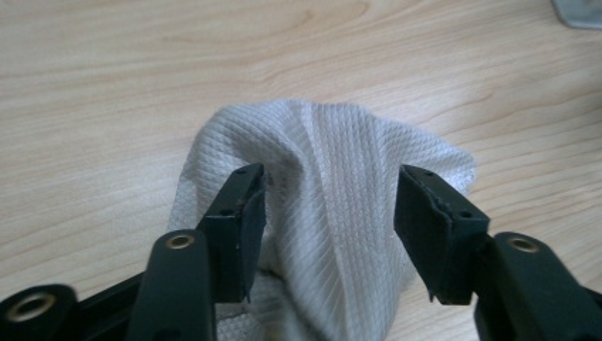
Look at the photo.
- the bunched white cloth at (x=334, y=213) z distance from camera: 148 mm
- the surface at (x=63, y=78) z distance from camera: 176 mm
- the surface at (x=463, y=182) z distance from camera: 165 mm
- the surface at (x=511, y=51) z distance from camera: 211 mm
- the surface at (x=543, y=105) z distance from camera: 196 mm
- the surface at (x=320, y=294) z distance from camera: 121 mm
